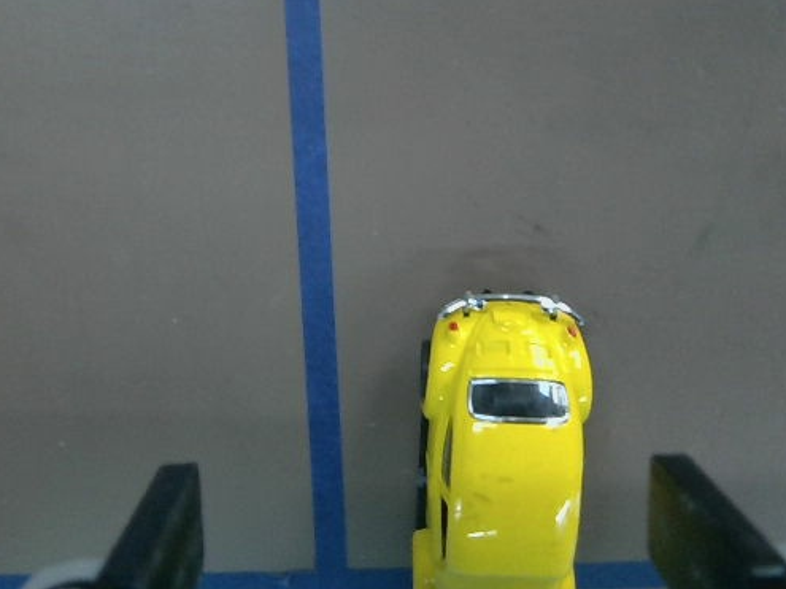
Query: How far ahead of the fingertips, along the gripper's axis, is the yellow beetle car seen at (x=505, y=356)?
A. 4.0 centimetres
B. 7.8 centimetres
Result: A
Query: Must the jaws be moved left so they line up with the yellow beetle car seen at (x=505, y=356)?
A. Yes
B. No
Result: B
